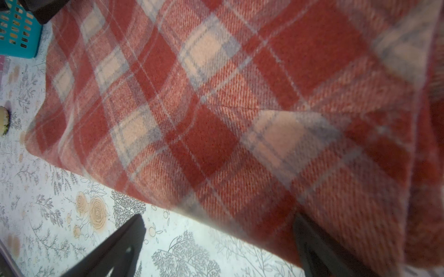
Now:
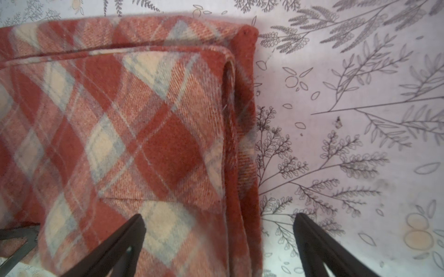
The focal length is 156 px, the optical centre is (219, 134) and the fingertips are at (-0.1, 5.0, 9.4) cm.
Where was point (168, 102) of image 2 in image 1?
out of view
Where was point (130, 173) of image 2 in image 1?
[244, 76]
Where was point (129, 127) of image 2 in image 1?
[247, 24]
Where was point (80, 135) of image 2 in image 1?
[173, 41]
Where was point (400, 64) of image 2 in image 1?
out of view
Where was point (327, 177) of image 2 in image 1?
out of view
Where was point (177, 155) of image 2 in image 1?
[322, 50]
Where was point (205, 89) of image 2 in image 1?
out of view
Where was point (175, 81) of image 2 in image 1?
out of view
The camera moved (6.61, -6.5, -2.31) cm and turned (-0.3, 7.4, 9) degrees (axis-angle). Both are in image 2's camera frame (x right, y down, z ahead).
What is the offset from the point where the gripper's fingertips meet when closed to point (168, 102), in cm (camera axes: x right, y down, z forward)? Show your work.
Same point in image 1: out of view, so can't triangulate
Depth ≈ 11.4 cm
Right of the camera = (x - centre x) · depth / focal length = (168 - 219) · 11.4 / 156 = -3.7 cm
Down from the camera = (y - centre y) · depth / focal length = (102 - 134) · 11.4 / 156 = -2.3 cm
Offset = (right, down, depth) - fingertips = (-3.7, -2.3, 11.4) - (-0.1, 5.0, 9.4) = (-3.6, -7.3, 2.0) cm
Is that point where the fingertips would close? no
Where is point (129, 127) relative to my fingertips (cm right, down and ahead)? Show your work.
Same point in image 1: (247, 24)
Lens distortion: small
Corrected for the turn = (247, 24) rotated by (0.3, -7.4, -9) degrees = (209, 22)
Shift in y = 22 - 127 = -105 px
Pixels from centre = 22 - 134 = -112 px
Depth = (focal length · move down - pixels from centre · move ahead) / shift = (156 · (-6.5) - (-112) · (-2.31)) / (-105) = (-1014 - 258.72) / (-105) = -1272.72 / (-105) = 12.1 cm
Right of the camera = (x - centre x) · depth / focal length = (129 - 219) · 12.1 / 156 = -7.0 cm
Down from the camera = (y - centre y) · depth / focal length = (127 - 134) · 12.1 / 156 = -0.5 cm
Offset = (right, down, depth) - fingertips = (-7.0, -0.5, 12.1) - (-0.1, 5.0, 9.4) = (-6.9, -5.5, 2.7) cm
Is that point where the fingertips would close? no
